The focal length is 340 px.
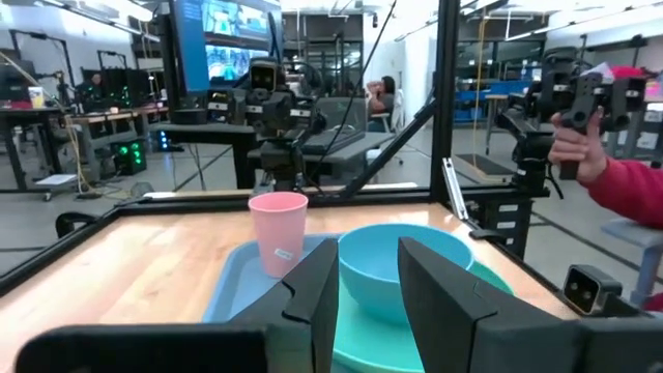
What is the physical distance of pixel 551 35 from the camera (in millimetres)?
4787

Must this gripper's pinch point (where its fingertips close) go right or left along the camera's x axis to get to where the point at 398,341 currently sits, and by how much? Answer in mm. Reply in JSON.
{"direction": "right", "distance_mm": 56}

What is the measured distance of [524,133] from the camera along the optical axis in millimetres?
752

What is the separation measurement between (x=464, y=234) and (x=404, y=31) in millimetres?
4607

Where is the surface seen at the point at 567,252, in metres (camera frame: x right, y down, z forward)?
(1.646, 0.436, 2.347)

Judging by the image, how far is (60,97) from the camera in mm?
4014

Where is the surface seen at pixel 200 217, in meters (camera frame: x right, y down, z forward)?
(-0.291, 0.058, 0.728)

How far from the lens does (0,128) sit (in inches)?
142.02

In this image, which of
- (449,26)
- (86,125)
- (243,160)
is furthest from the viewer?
(86,125)

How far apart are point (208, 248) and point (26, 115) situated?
14.899 feet

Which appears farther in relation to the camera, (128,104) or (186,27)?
(128,104)

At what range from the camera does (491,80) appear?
193.45 inches

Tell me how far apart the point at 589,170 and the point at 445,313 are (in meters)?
0.65

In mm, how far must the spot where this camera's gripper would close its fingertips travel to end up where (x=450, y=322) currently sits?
44

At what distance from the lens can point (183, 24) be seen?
1.10 m

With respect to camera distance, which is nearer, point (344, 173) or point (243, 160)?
point (344, 173)

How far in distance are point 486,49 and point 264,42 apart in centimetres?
448.5

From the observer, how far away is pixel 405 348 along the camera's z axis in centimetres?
33.5

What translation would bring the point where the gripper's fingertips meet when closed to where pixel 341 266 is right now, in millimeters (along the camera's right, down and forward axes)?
(-3, 60, 239)

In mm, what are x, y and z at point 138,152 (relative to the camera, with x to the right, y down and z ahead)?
(-2797, -538, 4756)

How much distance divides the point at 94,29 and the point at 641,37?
730.8 centimetres

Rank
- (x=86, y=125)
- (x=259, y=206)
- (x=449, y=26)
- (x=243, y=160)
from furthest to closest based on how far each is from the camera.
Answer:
(x=86, y=125), (x=243, y=160), (x=449, y=26), (x=259, y=206)

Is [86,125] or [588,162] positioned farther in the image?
[86,125]

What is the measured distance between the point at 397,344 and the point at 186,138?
46.03 inches

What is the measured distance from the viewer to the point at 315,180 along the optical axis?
3.383 ft

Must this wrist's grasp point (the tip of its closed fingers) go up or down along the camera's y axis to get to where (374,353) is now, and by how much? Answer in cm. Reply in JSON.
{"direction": "down", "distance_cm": 14.2}

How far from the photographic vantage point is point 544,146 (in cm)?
74.7
